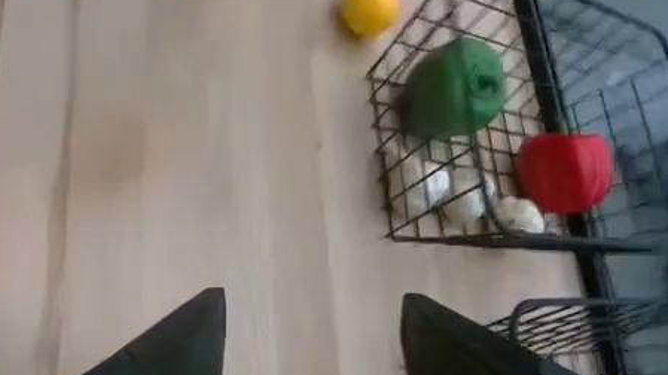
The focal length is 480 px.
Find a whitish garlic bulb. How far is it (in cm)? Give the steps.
Position in the image: (424, 195)
Endpoints: (388, 180), (447, 172)
Span in the image = √((447 - 388)² + (180 - 172)²) = 60 px
True span ≈ 4.7 cm
Depth = focal length × true span / span in the image = 480 × 4.7 / 60 = 37.6 cm
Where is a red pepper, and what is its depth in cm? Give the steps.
Position in the image: (566, 159)
Endpoints: (566, 134), (566, 213)
Span in the image = 213 - 134 = 79 px
True span ≈ 7.4 cm
Depth = focal length × true span / span in the image = 480 × 7.4 / 79 = 45.0 cm
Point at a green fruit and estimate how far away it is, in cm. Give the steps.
Position in the image: (454, 90)
Endpoints: (441, 46), (459, 135)
Span in the image = √((459 - 441)² + (135 - 46)²) = 91 px
True span ≈ 7.4 cm
Depth = focal length × true span / span in the image = 480 × 7.4 / 91 = 39.0 cm
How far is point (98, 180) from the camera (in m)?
0.312
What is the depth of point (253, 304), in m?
0.334
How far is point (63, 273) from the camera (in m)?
0.288
